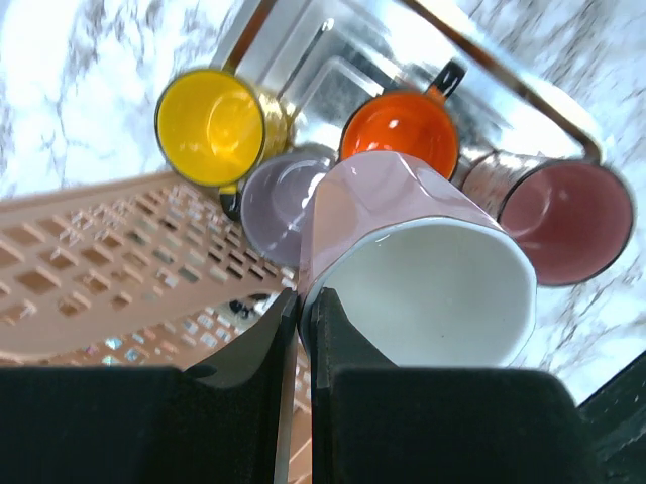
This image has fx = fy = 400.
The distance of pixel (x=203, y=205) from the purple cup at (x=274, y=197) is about 6.5 cm.
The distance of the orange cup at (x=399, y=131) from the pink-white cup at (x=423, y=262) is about 16.1 cm.
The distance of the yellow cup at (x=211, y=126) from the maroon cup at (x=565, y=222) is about 31.4 cm.
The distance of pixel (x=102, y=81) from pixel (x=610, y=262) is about 45.9 cm.
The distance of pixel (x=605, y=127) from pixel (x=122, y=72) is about 44.9 cm.
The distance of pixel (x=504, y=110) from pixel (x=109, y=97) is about 37.5 cm.
